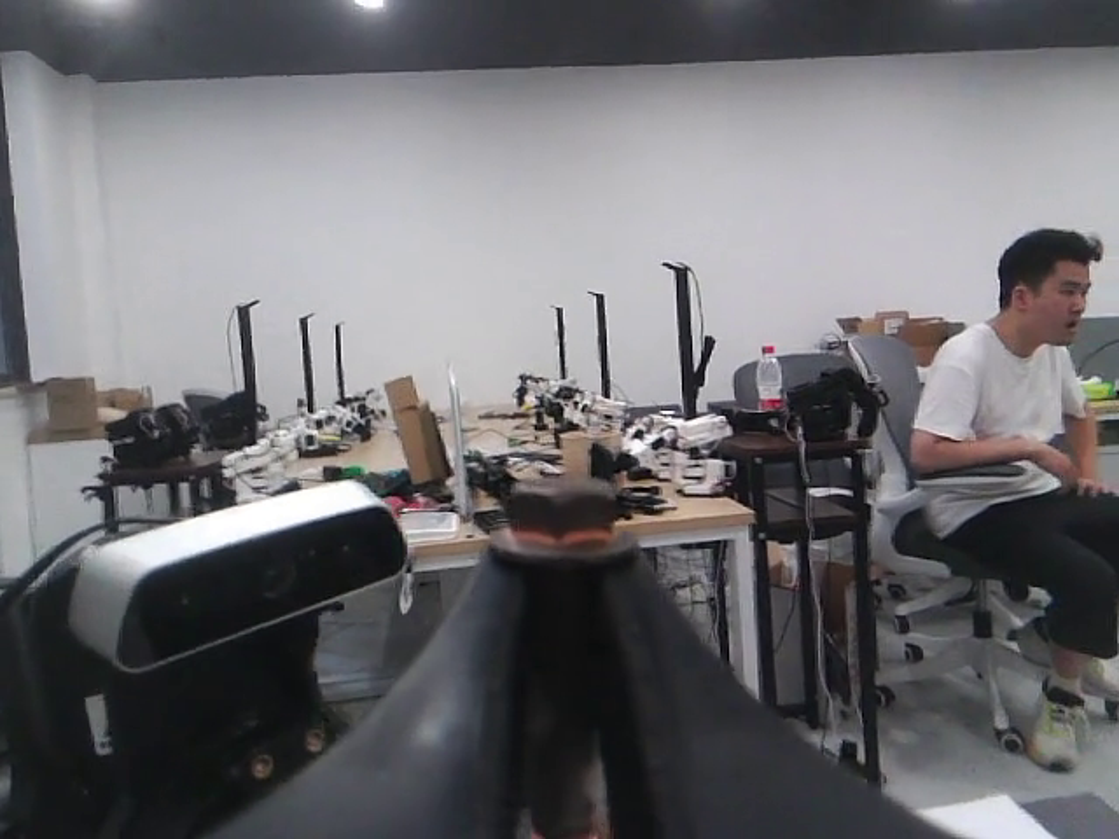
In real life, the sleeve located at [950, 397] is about 0.19 m long.
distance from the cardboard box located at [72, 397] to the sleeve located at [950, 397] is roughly 3.60 m
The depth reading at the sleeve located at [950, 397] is 2.16 m.
